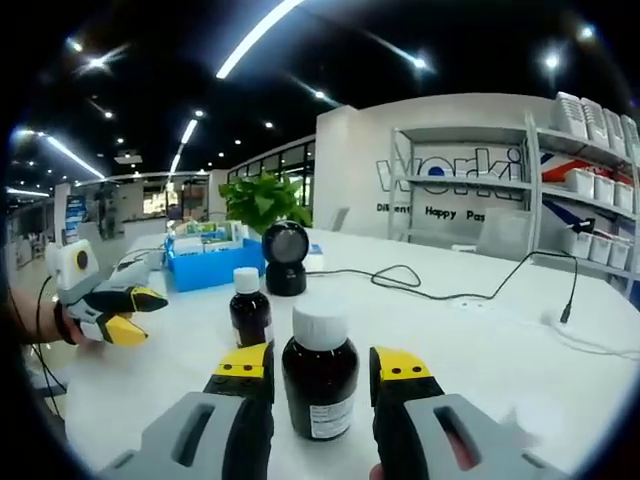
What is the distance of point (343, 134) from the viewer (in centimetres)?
294.9

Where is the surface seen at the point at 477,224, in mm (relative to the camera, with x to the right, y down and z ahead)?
(1689, -244, 1972)

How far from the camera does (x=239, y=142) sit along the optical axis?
4.566 meters

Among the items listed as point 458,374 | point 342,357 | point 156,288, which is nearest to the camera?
point 342,357

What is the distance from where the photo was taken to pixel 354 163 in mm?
3046

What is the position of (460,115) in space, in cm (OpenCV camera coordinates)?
(163.3, -161.9, 187.7)

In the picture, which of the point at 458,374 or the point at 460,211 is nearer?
the point at 458,374

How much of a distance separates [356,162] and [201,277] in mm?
3042

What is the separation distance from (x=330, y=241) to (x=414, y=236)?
188.5 centimetres

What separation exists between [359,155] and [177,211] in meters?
5.158

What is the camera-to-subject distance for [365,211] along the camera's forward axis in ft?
9.935

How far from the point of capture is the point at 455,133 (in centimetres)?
175.3

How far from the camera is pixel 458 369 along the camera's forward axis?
0.576ft

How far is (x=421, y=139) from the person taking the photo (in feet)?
7.111

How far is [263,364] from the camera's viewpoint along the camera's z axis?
0.255 ft

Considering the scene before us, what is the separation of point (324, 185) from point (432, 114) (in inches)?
78.93

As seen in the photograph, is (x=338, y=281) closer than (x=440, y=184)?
Yes

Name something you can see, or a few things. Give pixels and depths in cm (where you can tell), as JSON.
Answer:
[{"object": "green plant", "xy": [262, 199], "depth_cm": 68.6}, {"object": "dark medicine bottle", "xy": [320, 381], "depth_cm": 9.6}, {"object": "smaller dark bottle", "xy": [249, 310], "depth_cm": 20.7}, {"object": "black cable", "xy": [440, 298]}, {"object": "black round scanner", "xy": [284, 259], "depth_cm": 38.0}, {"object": "white table", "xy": [480, 350], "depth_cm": 19.8}]
